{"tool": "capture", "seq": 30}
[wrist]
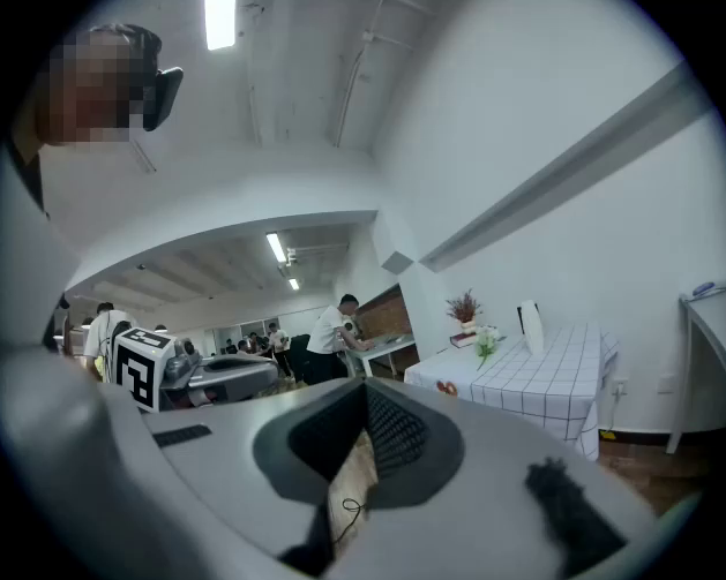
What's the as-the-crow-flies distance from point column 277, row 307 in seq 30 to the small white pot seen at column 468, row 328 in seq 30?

5.98 m.

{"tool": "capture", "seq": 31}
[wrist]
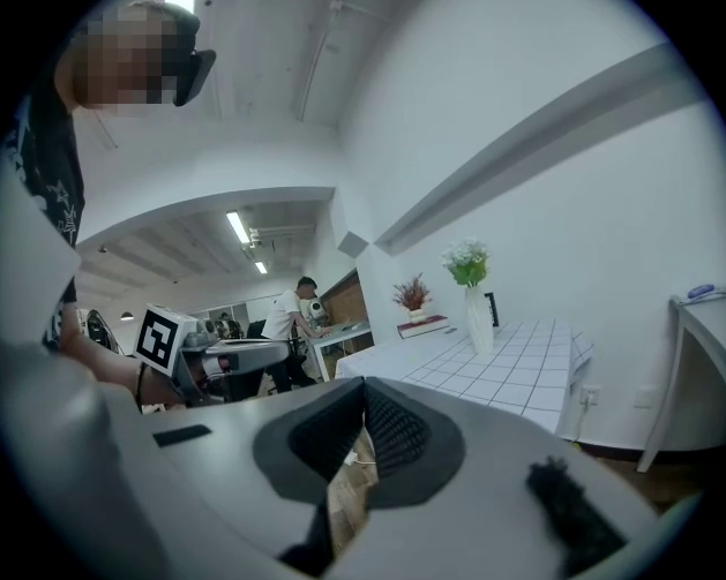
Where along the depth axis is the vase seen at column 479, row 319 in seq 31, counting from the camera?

0.49 m.

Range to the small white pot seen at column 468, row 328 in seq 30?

0.98 m.

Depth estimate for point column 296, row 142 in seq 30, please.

1.65 m.

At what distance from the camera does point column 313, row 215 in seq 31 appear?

3.25 m.

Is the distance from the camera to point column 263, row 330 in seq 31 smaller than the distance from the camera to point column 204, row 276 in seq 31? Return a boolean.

True

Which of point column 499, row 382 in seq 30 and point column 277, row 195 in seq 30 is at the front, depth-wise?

Point column 499, row 382 in seq 30.

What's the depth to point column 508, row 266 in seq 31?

0.69 m.

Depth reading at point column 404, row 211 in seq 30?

1.58 m.

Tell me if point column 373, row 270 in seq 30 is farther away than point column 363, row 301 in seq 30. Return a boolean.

False

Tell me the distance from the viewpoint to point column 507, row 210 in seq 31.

0.63 m.

